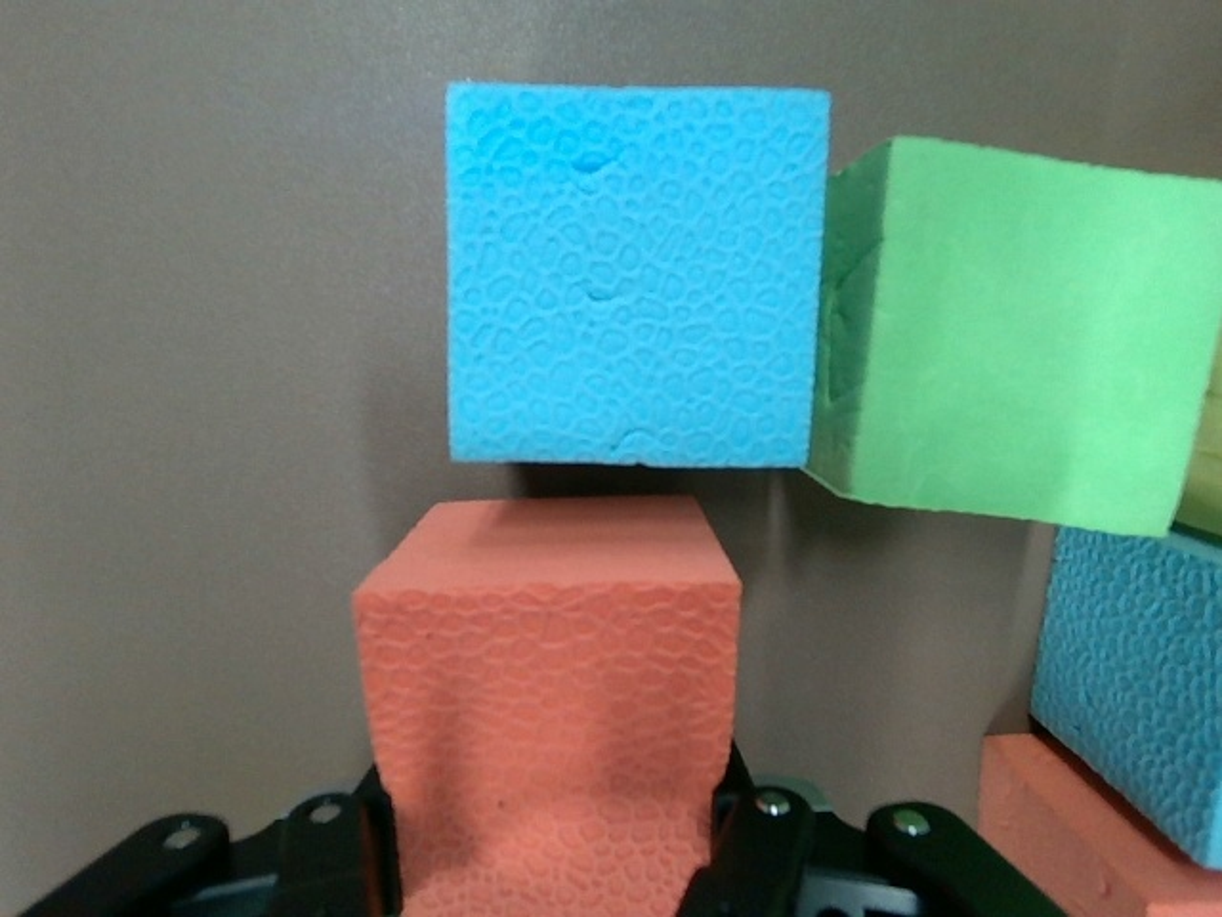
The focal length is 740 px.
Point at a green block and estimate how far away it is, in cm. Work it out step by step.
Pixel: (1020, 316)
Edge pixels: (993, 514), (1036, 157)
Apparent span = sqrt((1036 - 993)^2 + (514 - 157)^2) = 360 px
Real span: about 5.9 cm
Depth = focal length * real span / apparent span = 740 * 5.9 / 360 = 12.1 cm
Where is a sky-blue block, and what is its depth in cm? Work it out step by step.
Pixel: (638, 228)
Edge pixels: (632, 464), (638, 87)
Apparent span = sqrt((638 - 632)^2 + (464 - 87)^2) = 377 px
Real span: about 5.8 cm
Depth = focal length * real span / apparent span = 740 * 5.8 / 377 = 11.4 cm
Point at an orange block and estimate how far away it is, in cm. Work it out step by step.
Pixel: (548, 640)
Edge pixels: (367, 706), (732, 706)
Apparent span = 732 - 367 = 365 px
Real span: about 5.6 cm
Depth = focal length * real span / apparent span = 740 * 5.6 / 365 = 11.4 cm
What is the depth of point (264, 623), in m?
0.189
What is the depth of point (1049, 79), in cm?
17.4
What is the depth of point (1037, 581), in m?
0.195
